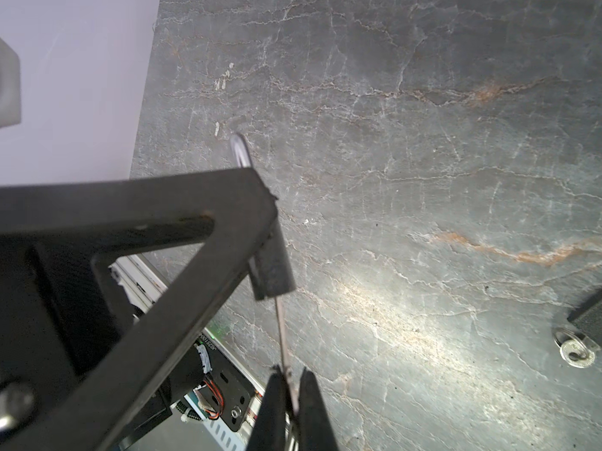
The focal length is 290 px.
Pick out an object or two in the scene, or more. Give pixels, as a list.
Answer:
- thin key [281,333]

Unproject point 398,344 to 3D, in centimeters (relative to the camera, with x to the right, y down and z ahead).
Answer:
(8.6, 9.9, 25.9)

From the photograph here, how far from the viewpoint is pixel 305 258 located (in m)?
0.30

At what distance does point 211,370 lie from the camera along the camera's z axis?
1.244ft

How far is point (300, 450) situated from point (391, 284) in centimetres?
21.1

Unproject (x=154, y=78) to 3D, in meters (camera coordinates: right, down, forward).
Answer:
(-0.211, -0.198, 0.404)

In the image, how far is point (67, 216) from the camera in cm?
6.1

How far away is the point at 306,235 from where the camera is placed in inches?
11.72

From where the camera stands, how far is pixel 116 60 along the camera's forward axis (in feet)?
1.32

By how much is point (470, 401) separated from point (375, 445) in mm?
103

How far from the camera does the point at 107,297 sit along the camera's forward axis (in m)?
0.10

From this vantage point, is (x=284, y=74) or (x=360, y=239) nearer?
(x=360, y=239)

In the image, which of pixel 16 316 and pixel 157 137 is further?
pixel 157 137

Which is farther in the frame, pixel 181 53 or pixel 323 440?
pixel 181 53

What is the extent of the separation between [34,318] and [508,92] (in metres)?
0.27

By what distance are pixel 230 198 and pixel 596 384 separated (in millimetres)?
265

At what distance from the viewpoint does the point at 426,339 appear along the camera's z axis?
0.810 feet

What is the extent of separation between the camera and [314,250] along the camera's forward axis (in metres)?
0.29
